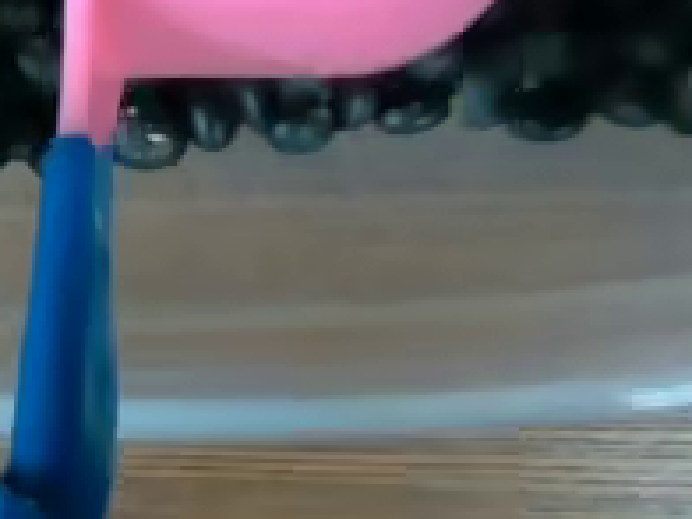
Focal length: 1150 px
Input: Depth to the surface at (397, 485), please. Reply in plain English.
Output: Depth: 8.4 inches.
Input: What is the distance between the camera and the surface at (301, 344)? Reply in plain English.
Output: It's about 7.8 inches away.
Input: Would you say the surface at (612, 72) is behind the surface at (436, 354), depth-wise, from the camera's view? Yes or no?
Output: no
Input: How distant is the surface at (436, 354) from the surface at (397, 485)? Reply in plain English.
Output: About 1.1 inches apart.
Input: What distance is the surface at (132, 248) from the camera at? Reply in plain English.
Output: Approximately 7.3 inches.
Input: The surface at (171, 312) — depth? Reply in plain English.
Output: I'd estimate 7.6 inches.
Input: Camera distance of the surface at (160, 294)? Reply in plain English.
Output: 7.5 inches.
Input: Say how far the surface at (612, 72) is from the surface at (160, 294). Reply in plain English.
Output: 3.3 inches
